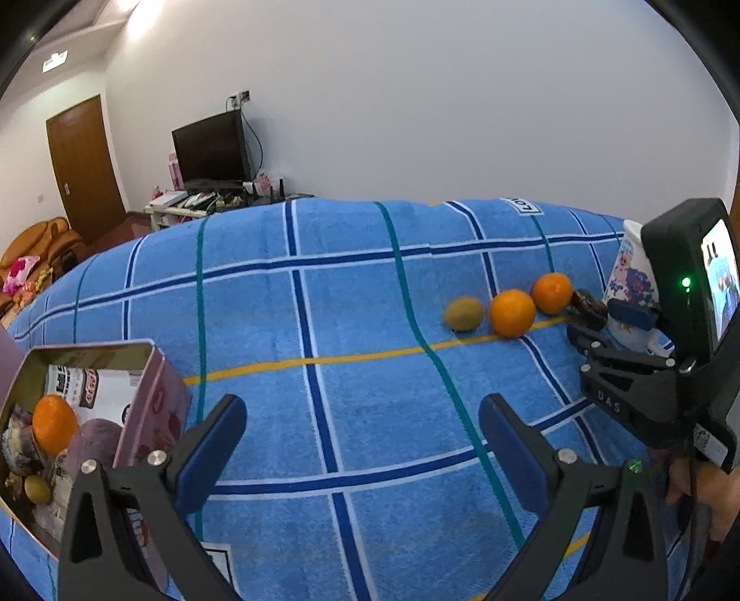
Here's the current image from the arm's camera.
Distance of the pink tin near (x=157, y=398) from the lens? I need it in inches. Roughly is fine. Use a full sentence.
Along the camera's viewing axis, the pink tin near (x=157, y=398) is 5 in out.
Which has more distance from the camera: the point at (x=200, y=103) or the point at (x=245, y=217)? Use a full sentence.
Between the point at (x=245, y=217) and the point at (x=200, y=103), the greater distance from the camera belongs to the point at (x=200, y=103).
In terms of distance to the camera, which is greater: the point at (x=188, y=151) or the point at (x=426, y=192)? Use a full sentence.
Of the point at (x=188, y=151) and the point at (x=426, y=192), the one sitting further away is the point at (x=188, y=151).
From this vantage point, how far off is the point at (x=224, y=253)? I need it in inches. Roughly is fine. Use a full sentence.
Measured from the camera, the point at (x=224, y=253) is 8 in away.
